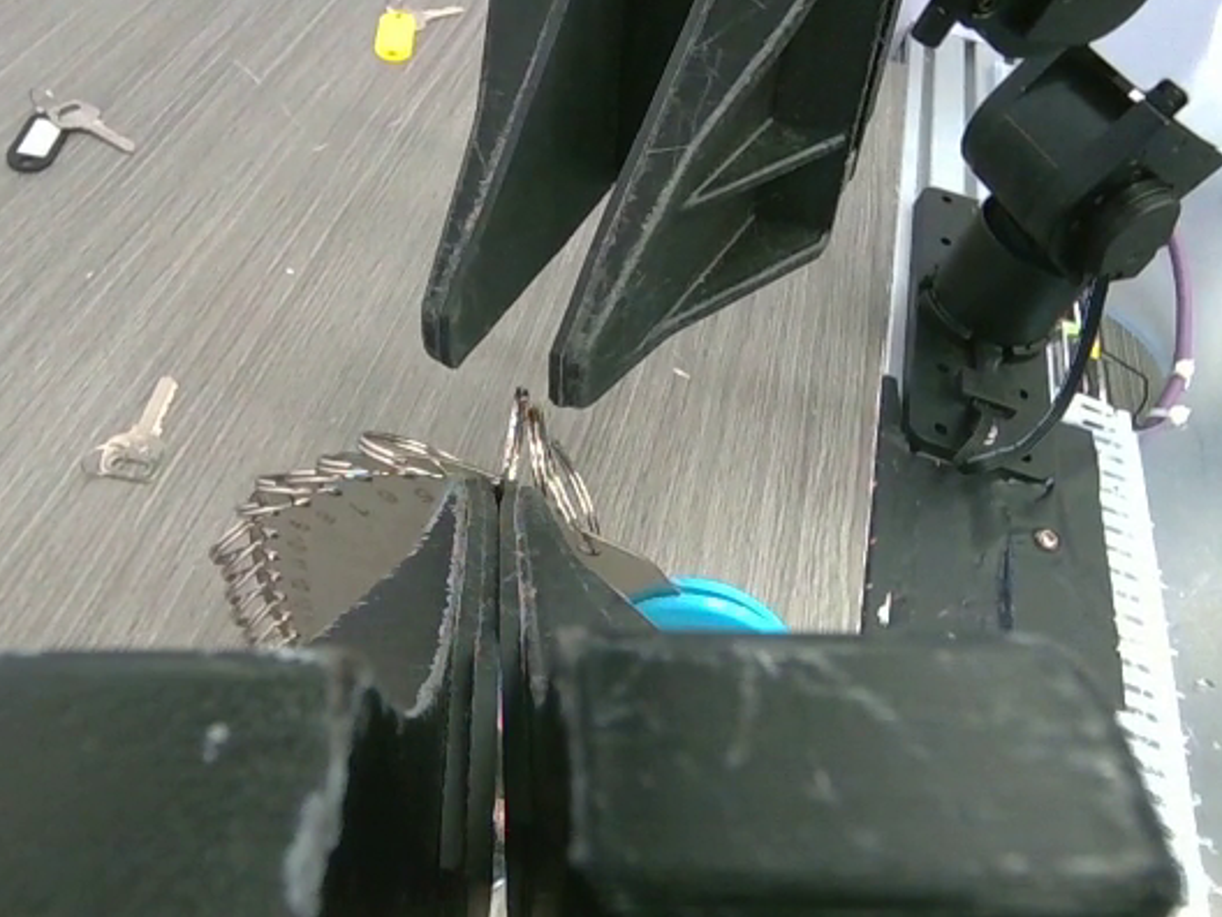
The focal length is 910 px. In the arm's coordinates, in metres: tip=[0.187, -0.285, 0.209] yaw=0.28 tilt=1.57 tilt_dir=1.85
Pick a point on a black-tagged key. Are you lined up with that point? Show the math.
Black-tagged key: at (38, 142)
Where the gripper would land, going straight down: (440, 822)
Offset right in the picture: about -0.221 m
Offset up in the picture: about 0.316 m
Picture right, in the arm's axes = (cos(yaw), sin(yaw)) = (cos(0.28), sin(0.28)) = (0.961, 0.276)
Picture up, in the arm's axes = (-sin(yaw), cos(yaw)) = (-0.276, 0.961)
Move = offset right * picture right + offset up * picture up = -0.221 * (0.961, 0.276) + 0.316 * (-0.276, 0.961) = (-0.300, 0.243) m
New position = tip + move = (0.187, -0.285) + (-0.300, 0.243) = (-0.113, -0.042) m
Distance to move = sqrt((-0.300)^2 + 0.243^2) = 0.386 m
Lined up (within 0.02 m)? 0.386 >= 0.02, so no
